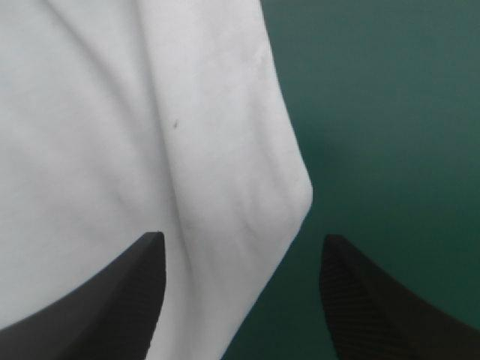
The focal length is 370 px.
**What's the camera's distance to the T-shirt at (151, 135) (cm)? A rough figure will do. Answer in a sentence.**
The depth at the T-shirt at (151, 135) is 15 cm.

**Left or right: which way must the jaws travel to line up with the T-shirt at (151, 135)? Answer in a sentence.**
Aligning the TCP with the T-shirt at (151, 135) requires a shift to the left.

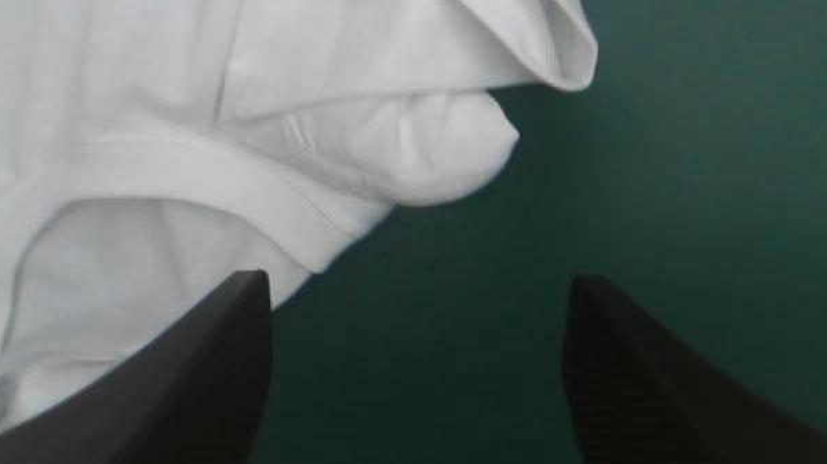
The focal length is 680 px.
**What's the camera's distance to the T-shirt at (426, 146) (cm)? A rough figure will do. Answer in a sentence.**
The depth at the T-shirt at (426, 146) is 24 cm.

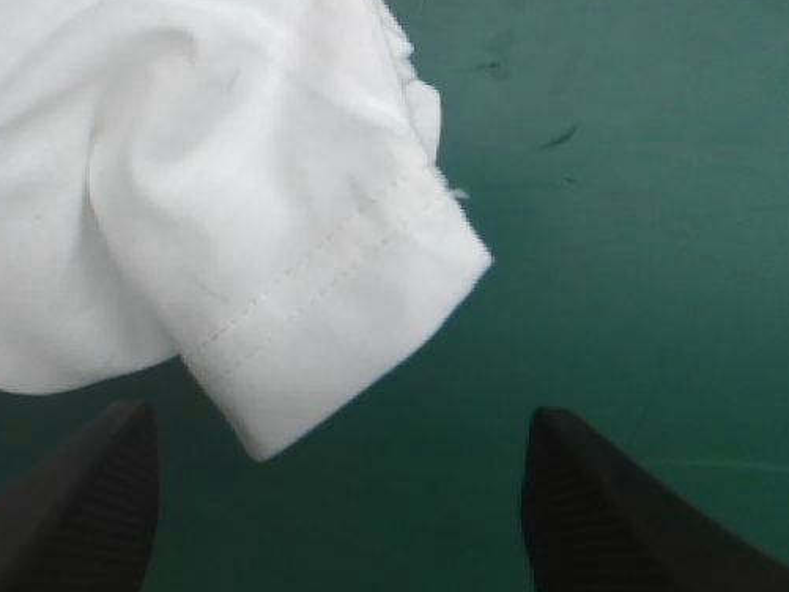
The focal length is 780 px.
**What's the camera's distance to the stitched sleeve hem at (350, 309) (cm)? A rough figure will do. Answer in a sentence.**
The depth at the stitched sleeve hem at (350, 309) is 14 cm.

